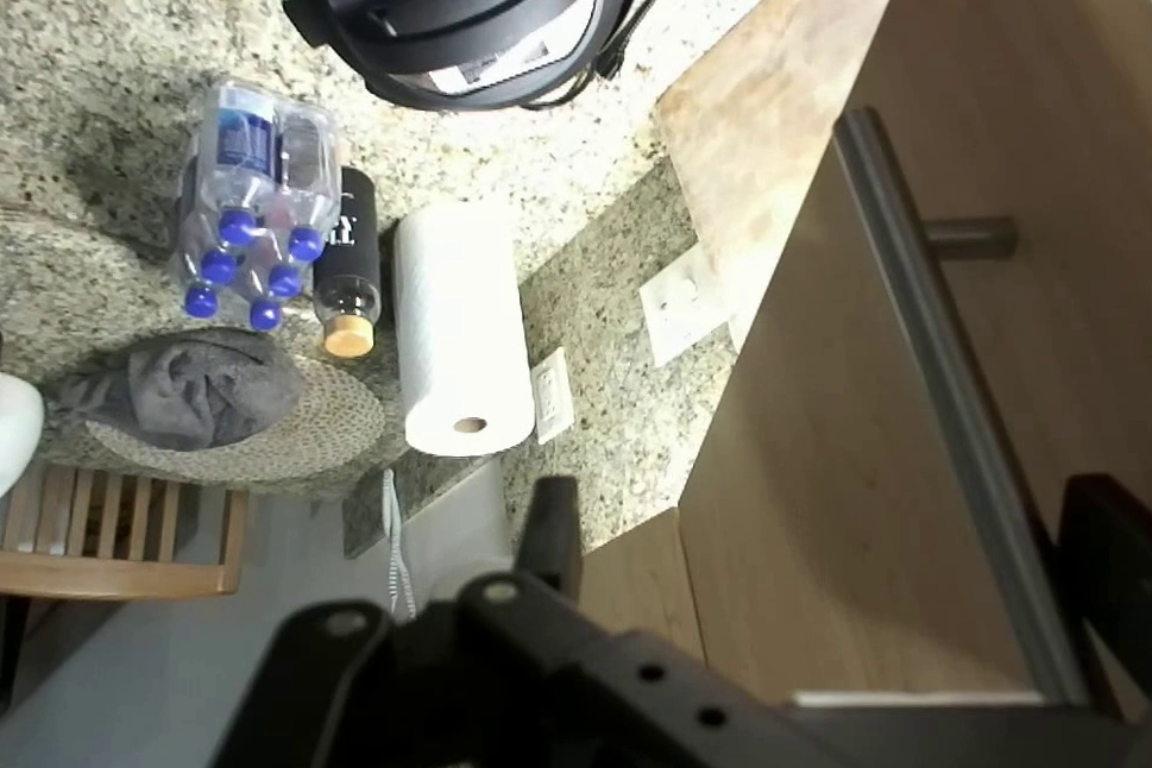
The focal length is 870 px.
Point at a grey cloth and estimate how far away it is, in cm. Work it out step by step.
Location: (208, 392)
Endpoints: (56, 407), (302, 378)
Size in pixels = √((302 − 56)² + (407 − 378)²) = 248 px
Physical size ≈ 32.1 cm
Depth = focal length × physical size / size in pixels = 870 × 32.1 / 248 = 112.6 cm
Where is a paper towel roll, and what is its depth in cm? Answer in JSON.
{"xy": [460, 316], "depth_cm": 104.1}
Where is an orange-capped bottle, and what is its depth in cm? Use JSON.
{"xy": [348, 262], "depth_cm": 97.6}
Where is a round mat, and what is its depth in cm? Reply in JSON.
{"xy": [351, 423], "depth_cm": 130.6}
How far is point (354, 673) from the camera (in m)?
0.098
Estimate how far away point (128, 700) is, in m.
2.217
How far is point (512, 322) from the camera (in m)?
1.091
